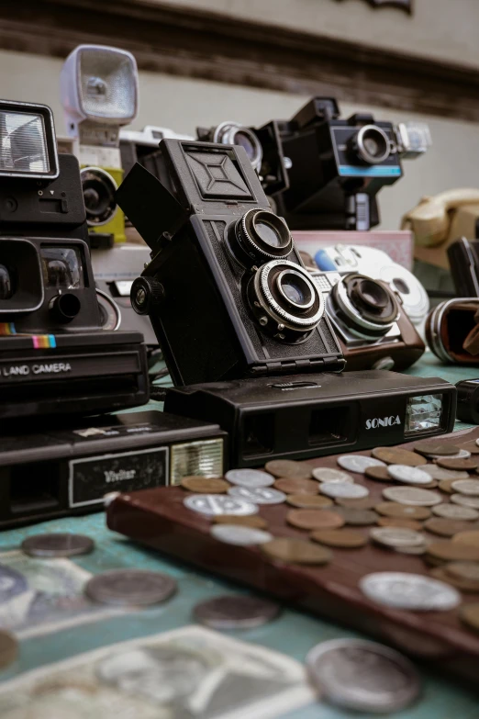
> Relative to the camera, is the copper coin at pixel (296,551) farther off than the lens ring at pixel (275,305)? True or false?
false
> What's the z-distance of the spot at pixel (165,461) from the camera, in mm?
around 480 mm
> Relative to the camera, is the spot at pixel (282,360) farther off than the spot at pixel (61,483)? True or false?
true
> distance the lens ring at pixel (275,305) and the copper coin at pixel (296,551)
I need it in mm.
around 180 mm
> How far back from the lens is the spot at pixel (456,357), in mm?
around 790 mm
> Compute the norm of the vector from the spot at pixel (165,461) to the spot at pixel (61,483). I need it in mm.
around 43 mm
